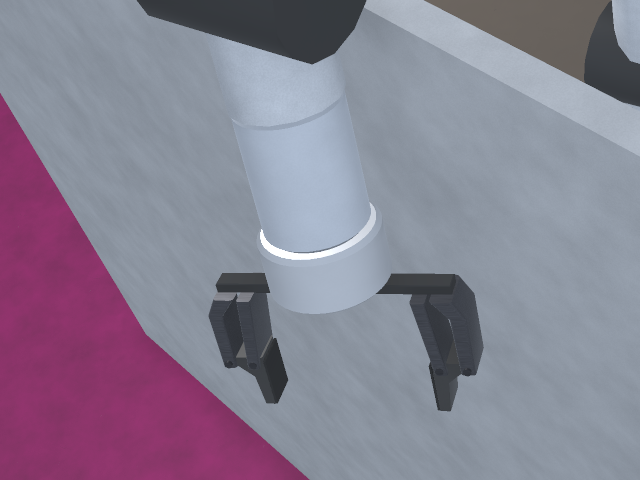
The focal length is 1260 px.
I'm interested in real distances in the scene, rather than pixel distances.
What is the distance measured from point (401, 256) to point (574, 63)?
0.366 metres

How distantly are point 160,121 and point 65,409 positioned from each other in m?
0.849

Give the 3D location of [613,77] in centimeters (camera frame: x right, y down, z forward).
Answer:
(21.8, -12.1, 93.3)

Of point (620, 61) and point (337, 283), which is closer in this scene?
point (337, 283)

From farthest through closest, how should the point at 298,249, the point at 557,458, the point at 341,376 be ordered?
the point at 341,376, the point at 557,458, the point at 298,249

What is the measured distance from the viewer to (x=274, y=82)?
0.566 m

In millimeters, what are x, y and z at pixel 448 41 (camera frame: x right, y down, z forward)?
(60, -93, 589)

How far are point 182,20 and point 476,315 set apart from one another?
0.220 metres

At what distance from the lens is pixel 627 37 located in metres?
0.903

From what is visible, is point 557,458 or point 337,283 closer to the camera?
point 337,283

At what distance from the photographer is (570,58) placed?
1.097 metres

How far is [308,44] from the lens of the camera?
21.58 inches

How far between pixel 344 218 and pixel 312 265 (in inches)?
1.10

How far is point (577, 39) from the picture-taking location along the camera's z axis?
110.9 centimetres

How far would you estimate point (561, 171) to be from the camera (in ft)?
1.899

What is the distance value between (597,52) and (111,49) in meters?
0.374

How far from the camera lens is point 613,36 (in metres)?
0.926

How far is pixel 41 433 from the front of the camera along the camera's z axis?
175.0 cm

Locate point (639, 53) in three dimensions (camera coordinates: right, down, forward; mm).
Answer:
(231, -135, 908)

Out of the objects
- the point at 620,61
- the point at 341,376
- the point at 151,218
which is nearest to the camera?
the point at 620,61

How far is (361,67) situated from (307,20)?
0.127m

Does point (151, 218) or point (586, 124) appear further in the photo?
point (151, 218)

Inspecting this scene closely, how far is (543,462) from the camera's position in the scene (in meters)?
0.874
